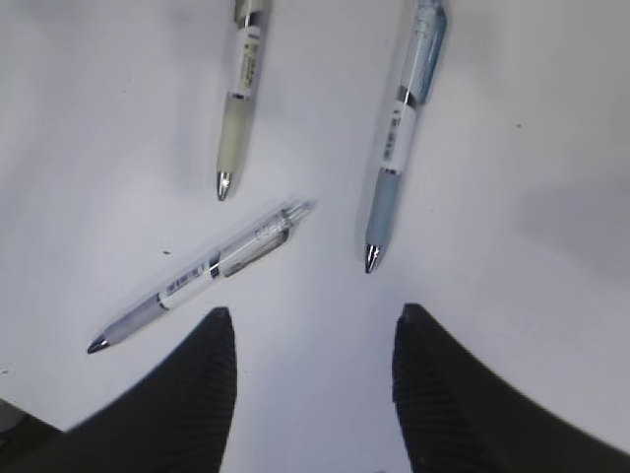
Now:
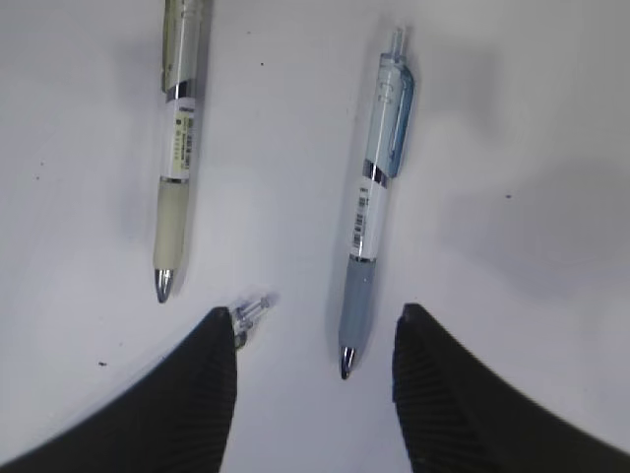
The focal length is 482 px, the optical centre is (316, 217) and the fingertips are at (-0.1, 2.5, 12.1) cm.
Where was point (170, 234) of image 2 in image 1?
[232, 141]
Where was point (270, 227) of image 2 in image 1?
[314, 142]
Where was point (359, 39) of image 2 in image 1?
out of view
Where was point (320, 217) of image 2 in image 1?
[357, 135]
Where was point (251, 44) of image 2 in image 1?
out of view
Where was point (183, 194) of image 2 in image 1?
[244, 109]
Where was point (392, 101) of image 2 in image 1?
[427, 36]
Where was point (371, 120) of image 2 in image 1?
[407, 50]
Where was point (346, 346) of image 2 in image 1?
[371, 244]
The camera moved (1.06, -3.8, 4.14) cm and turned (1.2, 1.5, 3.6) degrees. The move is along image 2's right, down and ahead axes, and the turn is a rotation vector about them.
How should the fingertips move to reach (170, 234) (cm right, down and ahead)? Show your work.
Same point in image 1: (232, 141)
Lens distortion: small
With the camera's turn undone = (232, 141) rotated by (-1.2, -1.5, -3.6) degrees = (215, 157)
Parallax in y = 157 - 234 = -77 px
Pixels from centre = 157 - 217 = -60 px
Depth = (focal length · move down - pixels from centre · move ahead) / parallax = (482 · (-3.8) - (-60) · 4.14) / (-77) = (-1831.6 - (-248.4)) / (-77) = -1583.2 / (-77) = 20.6 cm
Right of the camera = (x - centre x) · depth / focal length = (170 - 316) · 20.6 / 482 = -6.2 cm
Down from the camera = (y - centre y) · depth / focal length = (234 - 217) · 20.6 / 482 = 0.7 cm
From the fingertips = (right, down, depth) - fingertips = (-6.2, 0.7, 20.6) - (-0.1, 2.5, 12.1) = (-6.1, -1.8, 8.5) cm
Between the fingers? no
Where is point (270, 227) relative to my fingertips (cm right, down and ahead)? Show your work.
Same point in image 1: (314, 142)
Lens distortion: small
With the camera's turn undone = (314, 142) rotated by (-1.2, -1.5, -3.6) degrees = (297, 153)
Parallax in y = 153 - 227 = -74 px
Pixels from centre = 153 - 217 = -64 px
Depth = (focal length · move down - pixels from centre · move ahead) / parallax = (482 · (-3.8) - (-64) · 4.14) / (-74) = (-1831.6 - (-264.96)) / (-74) = -1566.64 / (-74) = 21.2 cm
Right of the camera = (x - centre x) · depth / focal length = (270 - 316) · 21.2 / 482 = -2.0 cm
Down from the camera = (y - centre y) · depth / focal length = (227 - 217) · 21.2 / 482 = 0.4 cm
From the fingertips = (right, down, depth) - fingertips = (-2.0, 0.4, 21.2) - (-0.1, 2.5, 12.1) = (-1.9, -2.1, 9.1) cm
Between the fingers? no
